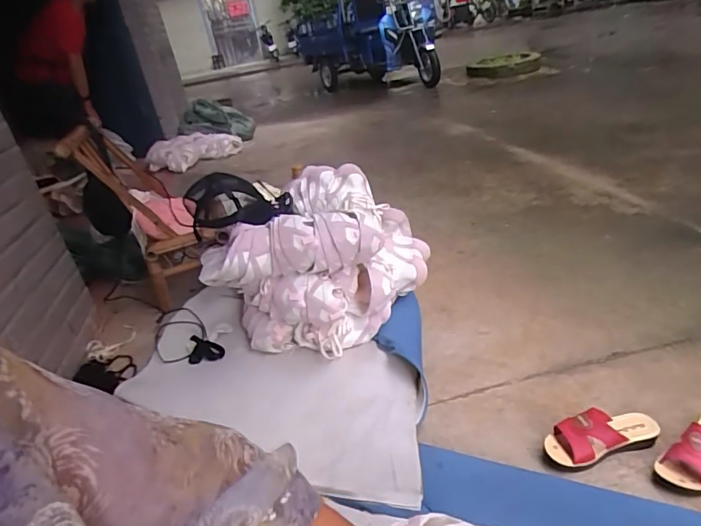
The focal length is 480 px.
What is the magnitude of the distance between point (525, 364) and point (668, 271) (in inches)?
24.46

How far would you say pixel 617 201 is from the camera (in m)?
1.96

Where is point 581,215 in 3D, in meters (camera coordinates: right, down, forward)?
(0.908, -0.186, 1.880)

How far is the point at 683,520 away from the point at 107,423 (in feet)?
2.77

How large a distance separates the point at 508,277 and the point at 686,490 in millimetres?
787

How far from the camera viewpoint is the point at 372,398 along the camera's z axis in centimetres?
109.5

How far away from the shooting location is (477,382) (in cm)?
112.8

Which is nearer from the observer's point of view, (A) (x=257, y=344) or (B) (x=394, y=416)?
(B) (x=394, y=416)

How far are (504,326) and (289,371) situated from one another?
0.59 meters

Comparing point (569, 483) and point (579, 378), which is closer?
point (569, 483)

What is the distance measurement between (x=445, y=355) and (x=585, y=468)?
1.376 ft

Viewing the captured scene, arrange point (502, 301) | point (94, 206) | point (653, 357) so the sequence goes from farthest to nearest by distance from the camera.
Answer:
point (94, 206), point (502, 301), point (653, 357)

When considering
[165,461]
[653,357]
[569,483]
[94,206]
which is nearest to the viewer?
[165,461]

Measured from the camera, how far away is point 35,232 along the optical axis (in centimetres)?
122.4

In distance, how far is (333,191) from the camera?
1.33 meters

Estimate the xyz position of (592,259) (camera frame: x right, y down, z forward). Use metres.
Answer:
(0.788, -0.010, 1.557)

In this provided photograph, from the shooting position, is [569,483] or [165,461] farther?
[569,483]

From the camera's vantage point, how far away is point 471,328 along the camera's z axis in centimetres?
130.7

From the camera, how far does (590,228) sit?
1.79 m

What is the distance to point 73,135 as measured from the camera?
1301 millimetres

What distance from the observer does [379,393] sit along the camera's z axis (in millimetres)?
1101

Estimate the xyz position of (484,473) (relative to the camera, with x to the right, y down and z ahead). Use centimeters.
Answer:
(24.2, 38.2, 86.7)

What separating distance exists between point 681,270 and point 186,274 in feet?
5.03
